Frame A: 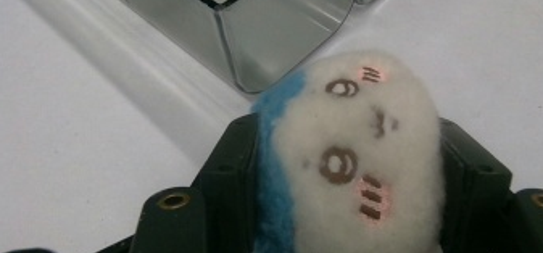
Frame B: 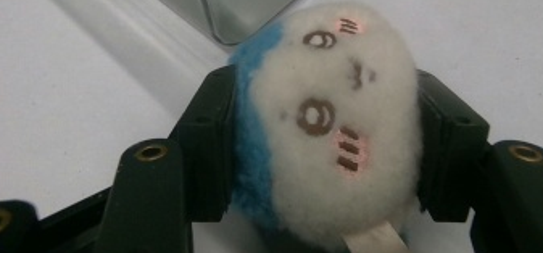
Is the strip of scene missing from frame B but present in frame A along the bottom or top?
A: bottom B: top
B
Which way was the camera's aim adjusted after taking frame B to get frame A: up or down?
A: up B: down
A
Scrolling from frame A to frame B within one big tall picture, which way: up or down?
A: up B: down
B
